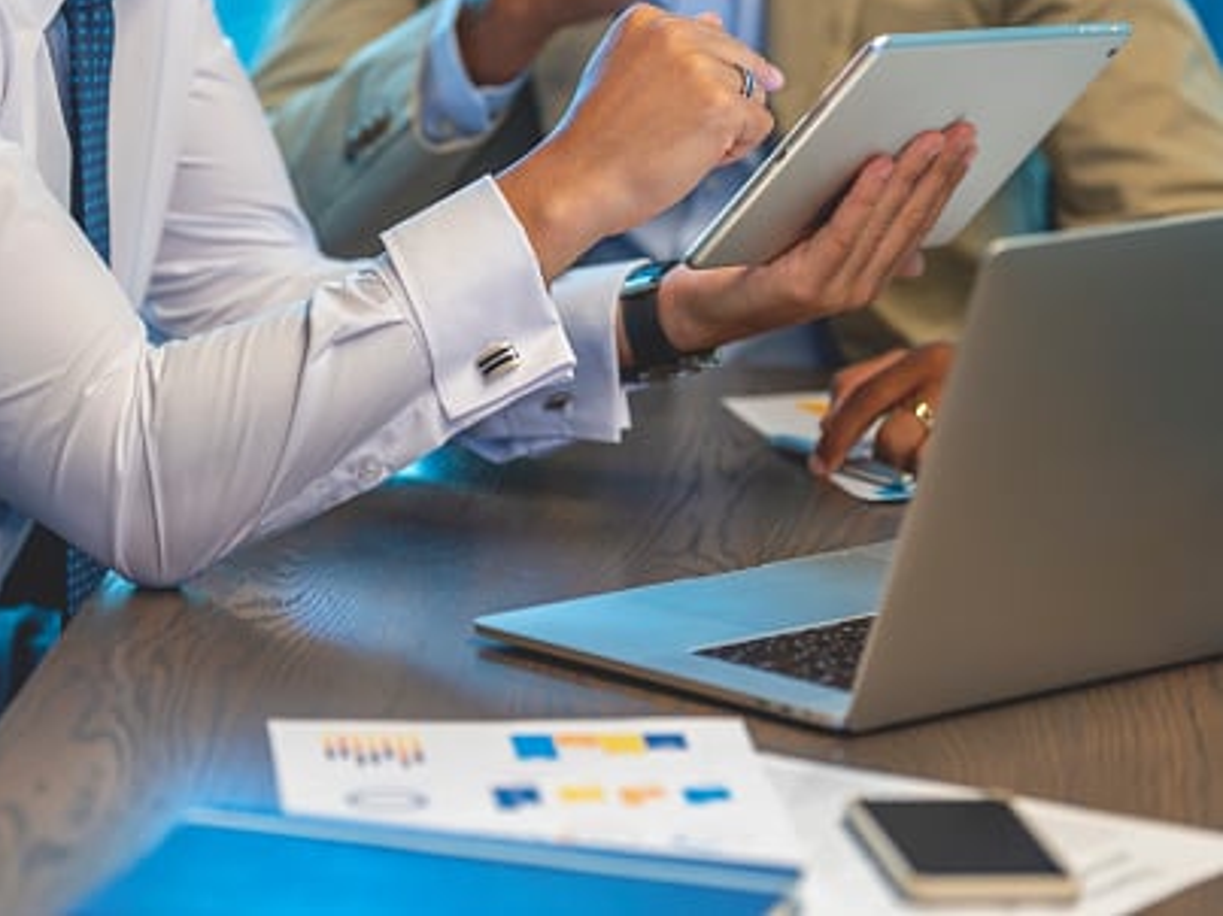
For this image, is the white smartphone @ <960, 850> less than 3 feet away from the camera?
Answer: Nope.
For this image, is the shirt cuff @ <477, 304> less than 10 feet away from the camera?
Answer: Yep.
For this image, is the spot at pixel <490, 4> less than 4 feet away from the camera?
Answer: Nope.
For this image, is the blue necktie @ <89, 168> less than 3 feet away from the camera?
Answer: Nope.
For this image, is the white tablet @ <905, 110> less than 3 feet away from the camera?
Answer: Nope.
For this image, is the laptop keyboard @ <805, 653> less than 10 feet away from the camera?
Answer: Yep.
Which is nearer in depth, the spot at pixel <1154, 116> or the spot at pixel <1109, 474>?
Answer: The spot at pixel <1109, 474>.
